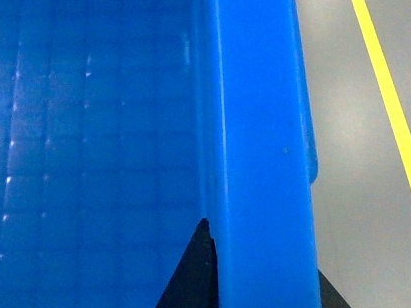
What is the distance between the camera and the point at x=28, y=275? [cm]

21.4 centimetres from the camera.

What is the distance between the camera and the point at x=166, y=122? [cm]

23.9 centimetres from the camera.

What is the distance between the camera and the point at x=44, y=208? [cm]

22.2 centimetres from the camera.

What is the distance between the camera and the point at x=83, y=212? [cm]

22.2 centimetres from the camera.

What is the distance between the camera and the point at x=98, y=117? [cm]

23.8 centimetres from the camera.

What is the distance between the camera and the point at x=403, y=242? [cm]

118.0 centimetres from the camera.

